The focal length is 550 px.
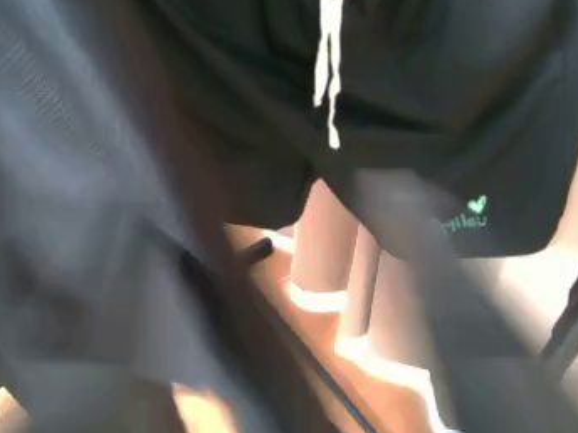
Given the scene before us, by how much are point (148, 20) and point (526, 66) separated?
0.338 m

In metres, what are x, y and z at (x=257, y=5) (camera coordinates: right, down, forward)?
(-0.028, -0.187, 0.476)

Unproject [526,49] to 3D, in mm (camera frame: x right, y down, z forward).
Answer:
(189, -134, 449)

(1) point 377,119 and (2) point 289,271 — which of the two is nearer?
(1) point 377,119

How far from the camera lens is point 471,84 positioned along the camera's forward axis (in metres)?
0.481

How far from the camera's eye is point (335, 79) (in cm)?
47.8

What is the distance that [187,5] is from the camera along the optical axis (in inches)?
19.20

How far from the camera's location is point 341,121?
0.521 m

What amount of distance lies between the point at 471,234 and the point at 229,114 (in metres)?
0.309

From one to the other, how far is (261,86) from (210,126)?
0.268ft

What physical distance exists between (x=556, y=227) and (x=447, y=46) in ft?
0.894

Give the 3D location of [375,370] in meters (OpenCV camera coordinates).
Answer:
(0.183, 0.333, 1.187)

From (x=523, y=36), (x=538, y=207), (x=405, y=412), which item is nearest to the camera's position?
(x=523, y=36)

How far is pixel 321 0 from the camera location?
428 mm

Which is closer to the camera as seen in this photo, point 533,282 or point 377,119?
point 377,119

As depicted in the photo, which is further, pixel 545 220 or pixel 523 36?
pixel 545 220

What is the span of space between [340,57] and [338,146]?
0.099m

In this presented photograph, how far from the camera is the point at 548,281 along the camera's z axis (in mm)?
739

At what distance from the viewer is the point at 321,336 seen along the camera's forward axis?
124.9cm

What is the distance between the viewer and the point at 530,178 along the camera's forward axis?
58.0cm

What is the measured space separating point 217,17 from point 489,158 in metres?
0.303

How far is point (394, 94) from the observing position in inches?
19.66

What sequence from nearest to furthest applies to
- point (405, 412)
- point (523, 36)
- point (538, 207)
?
point (523, 36)
point (538, 207)
point (405, 412)
